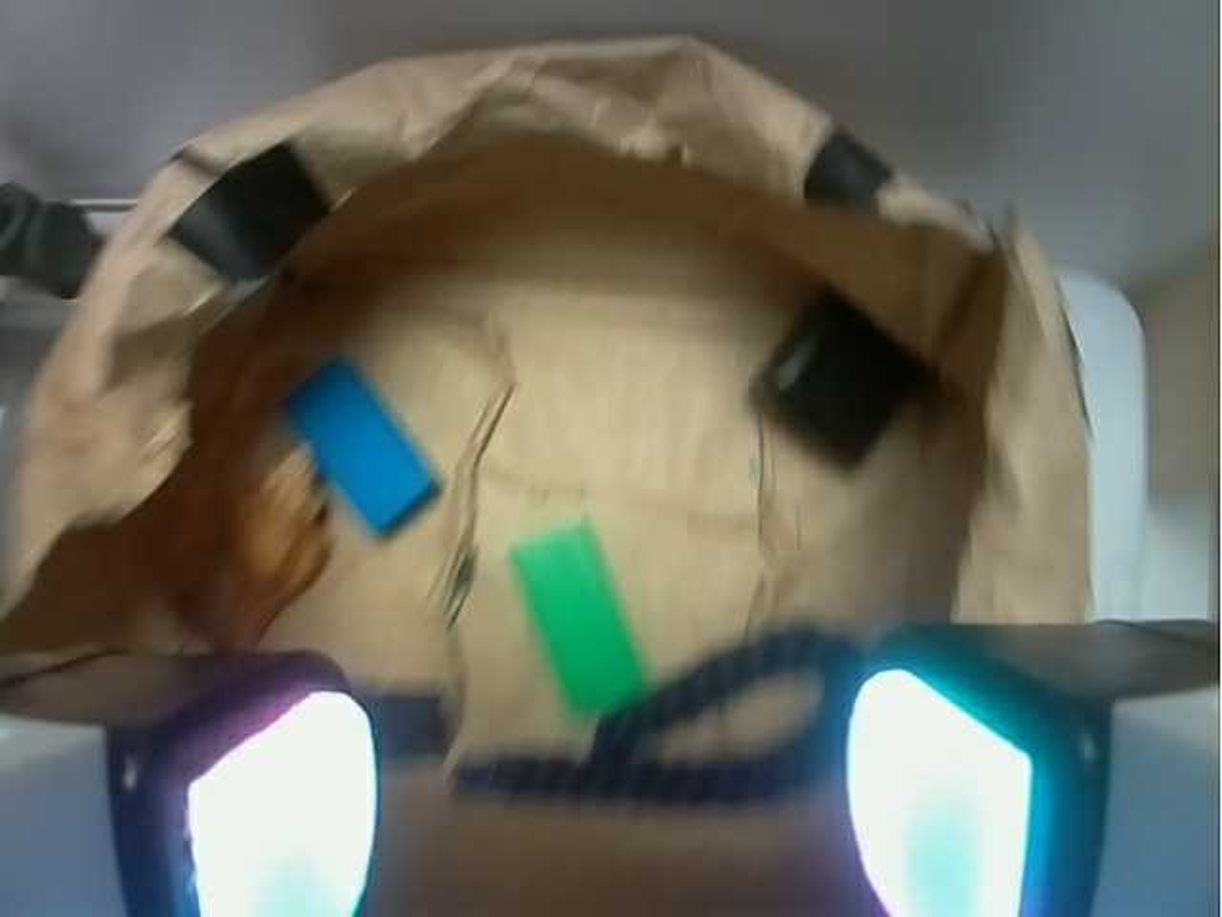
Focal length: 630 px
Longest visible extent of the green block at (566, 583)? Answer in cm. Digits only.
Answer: 6.4
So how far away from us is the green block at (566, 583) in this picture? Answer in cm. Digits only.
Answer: 21.8
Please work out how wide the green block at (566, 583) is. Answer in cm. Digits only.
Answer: 2.8
